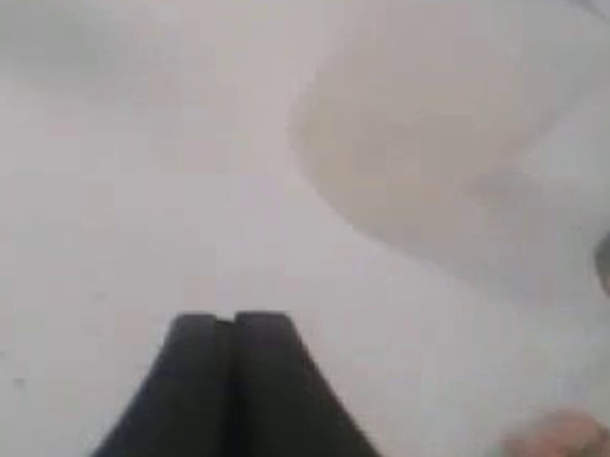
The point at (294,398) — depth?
I'd estimate 0.097 m.
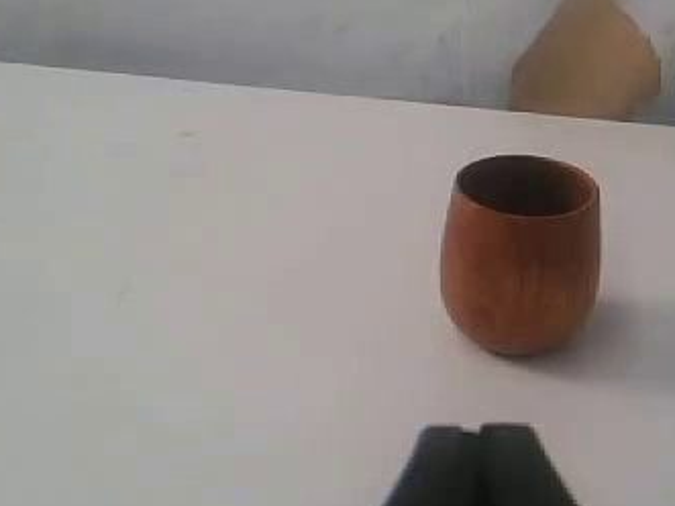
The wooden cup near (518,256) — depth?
I'd estimate 0.417 m.
